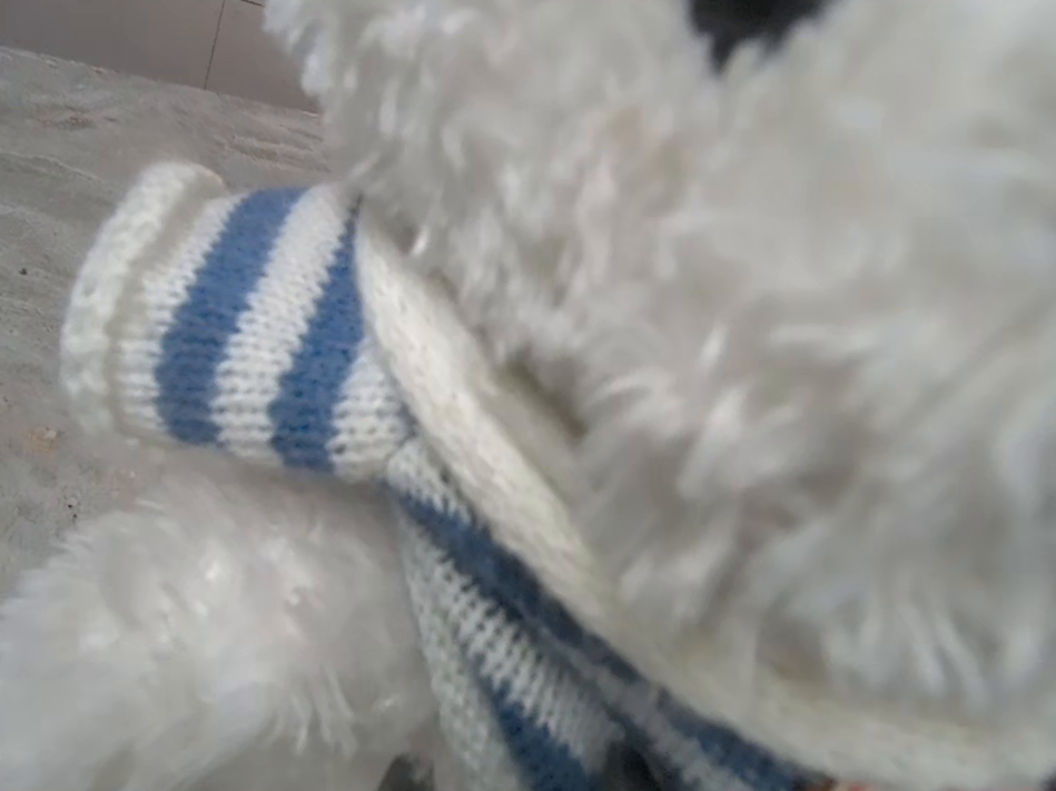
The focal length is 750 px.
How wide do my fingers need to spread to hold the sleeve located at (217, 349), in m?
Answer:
Roughly 0.037 m.
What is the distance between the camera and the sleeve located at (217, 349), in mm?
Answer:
Depth: 87 mm.
